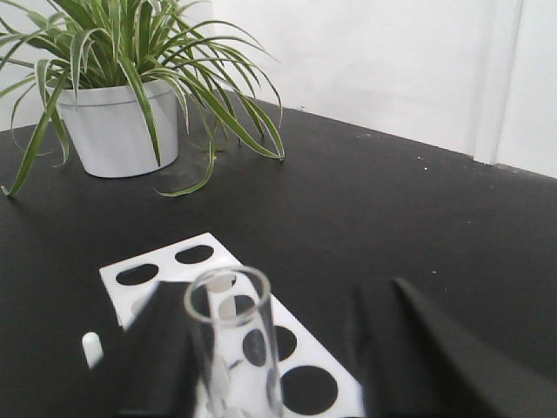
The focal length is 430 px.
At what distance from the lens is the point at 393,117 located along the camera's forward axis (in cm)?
72.1

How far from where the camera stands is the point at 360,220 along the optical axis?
475mm

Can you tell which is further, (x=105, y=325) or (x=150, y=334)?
(x=105, y=325)

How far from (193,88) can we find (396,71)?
32.5 centimetres

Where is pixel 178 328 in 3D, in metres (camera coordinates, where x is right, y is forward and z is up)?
(-0.022, 0.095, -0.029)

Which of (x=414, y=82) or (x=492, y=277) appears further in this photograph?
(x=414, y=82)

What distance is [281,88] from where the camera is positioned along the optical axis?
0.938 meters

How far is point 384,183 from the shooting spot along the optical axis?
55.9 cm

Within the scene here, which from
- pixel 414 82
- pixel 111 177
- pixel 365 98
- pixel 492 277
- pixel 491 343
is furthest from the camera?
pixel 365 98

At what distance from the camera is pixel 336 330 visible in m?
0.326

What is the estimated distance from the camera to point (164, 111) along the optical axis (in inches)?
24.32

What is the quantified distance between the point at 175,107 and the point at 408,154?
357 mm

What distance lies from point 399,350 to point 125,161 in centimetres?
58.1

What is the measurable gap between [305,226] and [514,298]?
205 millimetres

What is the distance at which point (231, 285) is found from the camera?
120mm

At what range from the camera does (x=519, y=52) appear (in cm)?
53.4

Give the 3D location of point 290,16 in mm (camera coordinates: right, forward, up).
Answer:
(22, 845, 352)

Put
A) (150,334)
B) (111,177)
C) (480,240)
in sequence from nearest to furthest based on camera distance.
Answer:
(150,334) → (480,240) → (111,177)

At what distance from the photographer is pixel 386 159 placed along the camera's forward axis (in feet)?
2.073

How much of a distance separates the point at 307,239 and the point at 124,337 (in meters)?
0.360

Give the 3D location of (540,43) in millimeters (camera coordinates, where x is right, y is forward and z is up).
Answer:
(309, 512, 182)

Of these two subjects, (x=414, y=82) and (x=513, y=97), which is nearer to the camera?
(x=513, y=97)
